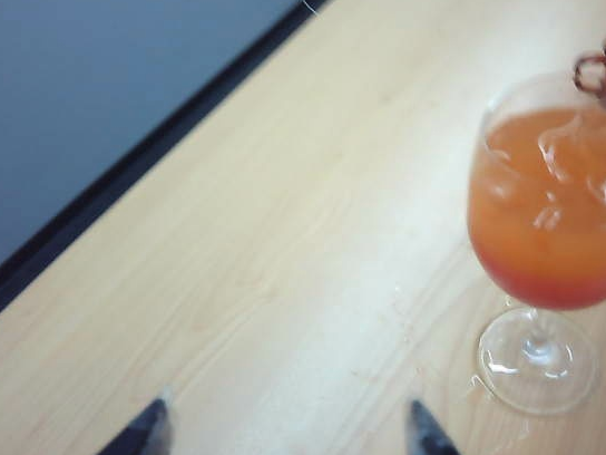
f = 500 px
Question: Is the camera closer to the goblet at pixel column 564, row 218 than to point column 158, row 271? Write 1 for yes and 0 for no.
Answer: 1

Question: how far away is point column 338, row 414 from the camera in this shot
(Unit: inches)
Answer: 13.5 inches.

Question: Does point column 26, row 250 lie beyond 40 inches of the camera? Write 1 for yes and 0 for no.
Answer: 1

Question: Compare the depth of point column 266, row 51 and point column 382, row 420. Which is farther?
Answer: Point column 266, row 51.

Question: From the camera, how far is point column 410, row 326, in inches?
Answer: 14.4 inches.

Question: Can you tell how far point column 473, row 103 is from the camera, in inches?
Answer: 19.6 inches.

